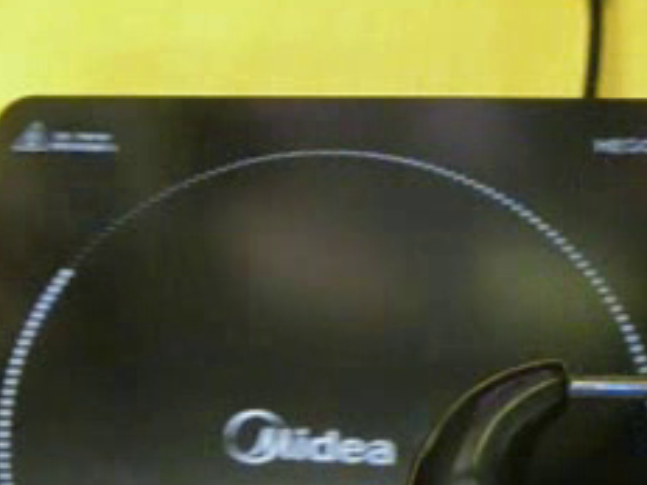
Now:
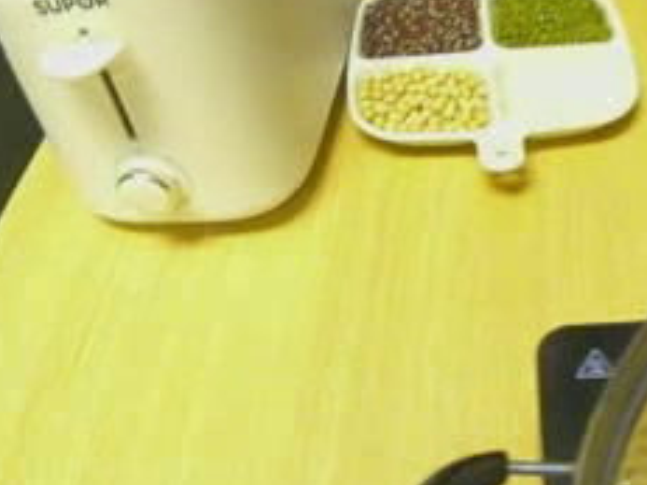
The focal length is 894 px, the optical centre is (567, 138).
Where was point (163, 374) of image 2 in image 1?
out of view
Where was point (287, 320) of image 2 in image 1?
out of view
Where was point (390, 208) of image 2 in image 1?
out of view
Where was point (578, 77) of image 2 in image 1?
out of view
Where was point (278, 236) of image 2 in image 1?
out of view
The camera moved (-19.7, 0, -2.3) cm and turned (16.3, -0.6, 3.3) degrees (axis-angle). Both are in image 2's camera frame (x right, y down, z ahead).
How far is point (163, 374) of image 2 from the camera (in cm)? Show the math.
Same point in image 1: out of view, so can't triangulate
Depth by eye ≈ 33.2 cm
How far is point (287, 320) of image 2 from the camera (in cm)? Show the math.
Same point in image 1: out of view, so can't triangulate
Depth by eye ≈ 36.0 cm
